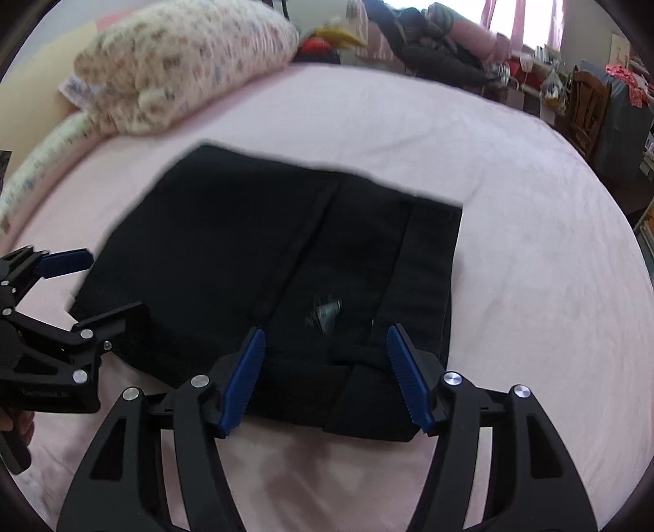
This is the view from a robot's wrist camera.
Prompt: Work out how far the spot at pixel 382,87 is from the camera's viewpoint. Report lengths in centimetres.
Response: 55.4

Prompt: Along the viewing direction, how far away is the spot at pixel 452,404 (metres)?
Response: 0.064

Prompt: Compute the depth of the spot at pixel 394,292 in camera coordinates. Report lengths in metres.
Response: 0.153

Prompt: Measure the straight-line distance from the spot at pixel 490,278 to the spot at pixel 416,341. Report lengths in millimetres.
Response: 130

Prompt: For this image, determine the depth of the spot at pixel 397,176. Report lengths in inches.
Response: 11.8

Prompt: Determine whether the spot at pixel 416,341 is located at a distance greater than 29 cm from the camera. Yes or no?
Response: no

